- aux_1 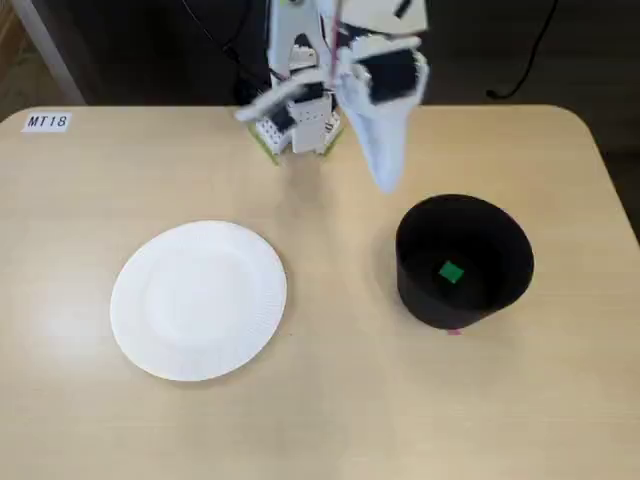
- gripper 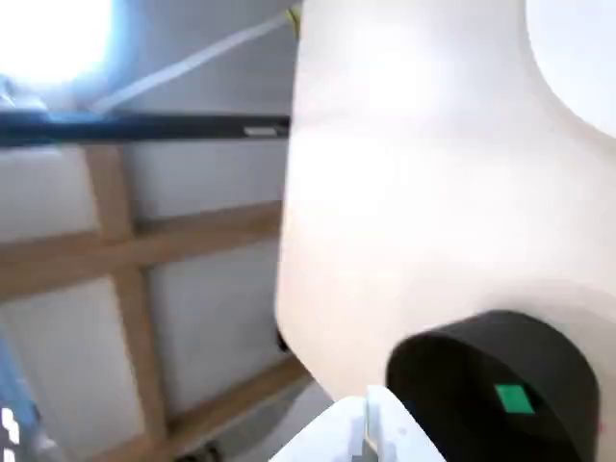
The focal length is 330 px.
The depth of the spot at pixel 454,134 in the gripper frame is 24.4 cm.
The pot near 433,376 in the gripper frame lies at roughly 29.2 cm from the camera.
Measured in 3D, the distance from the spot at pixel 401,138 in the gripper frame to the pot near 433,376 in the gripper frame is 20.6 cm.
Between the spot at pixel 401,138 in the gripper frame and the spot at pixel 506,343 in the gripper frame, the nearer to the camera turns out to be the spot at pixel 506,343 in the gripper frame.
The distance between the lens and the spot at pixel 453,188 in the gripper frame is 25.2 cm.
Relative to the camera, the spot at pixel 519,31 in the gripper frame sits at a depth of 20.0 cm.
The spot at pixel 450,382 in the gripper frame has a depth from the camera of 29.4 cm.
